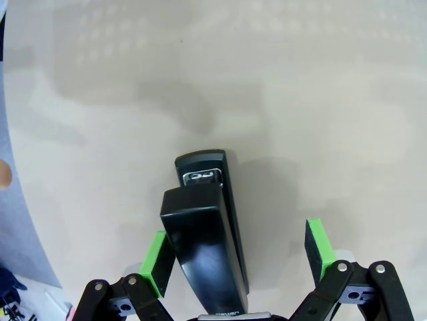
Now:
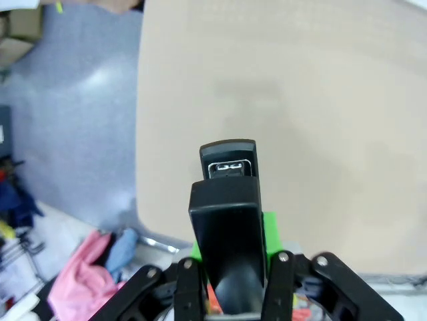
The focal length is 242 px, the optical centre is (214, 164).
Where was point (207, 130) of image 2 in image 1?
[140, 254]
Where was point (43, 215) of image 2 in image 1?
[24, 288]
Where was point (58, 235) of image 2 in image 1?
[46, 305]
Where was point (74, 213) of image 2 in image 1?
[53, 282]
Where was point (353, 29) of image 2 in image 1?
[361, 17]
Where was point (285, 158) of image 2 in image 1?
[278, 269]
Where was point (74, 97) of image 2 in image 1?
hidden
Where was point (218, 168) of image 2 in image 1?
moved
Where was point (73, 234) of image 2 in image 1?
[59, 302]
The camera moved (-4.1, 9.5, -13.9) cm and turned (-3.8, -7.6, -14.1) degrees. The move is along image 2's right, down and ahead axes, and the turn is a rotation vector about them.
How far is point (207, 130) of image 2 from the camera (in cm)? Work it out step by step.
Same point in image 1: (140, 254)
Lens distortion: too large to triangulate
Depth ≈ 33.4 cm
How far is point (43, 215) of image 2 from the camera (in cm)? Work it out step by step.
Same point in image 1: (24, 288)
Lens distortion: too large to triangulate
Depth ≈ 200.9 cm
